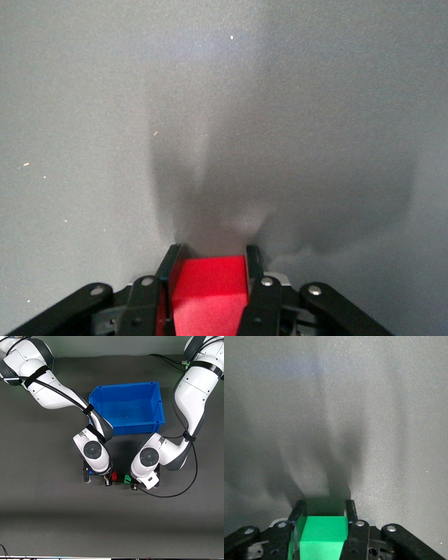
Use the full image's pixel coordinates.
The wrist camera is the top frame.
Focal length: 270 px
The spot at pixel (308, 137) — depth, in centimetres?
Somewhere near 13.4 cm.
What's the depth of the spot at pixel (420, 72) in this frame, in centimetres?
12.3 cm from the camera.
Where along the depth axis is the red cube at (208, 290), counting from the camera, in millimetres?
Around 122 mm.
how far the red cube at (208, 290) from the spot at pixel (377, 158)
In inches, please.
roughly 4.1 in
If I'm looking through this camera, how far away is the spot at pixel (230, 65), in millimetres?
That's 130 mm.
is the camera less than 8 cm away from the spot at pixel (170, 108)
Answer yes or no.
No
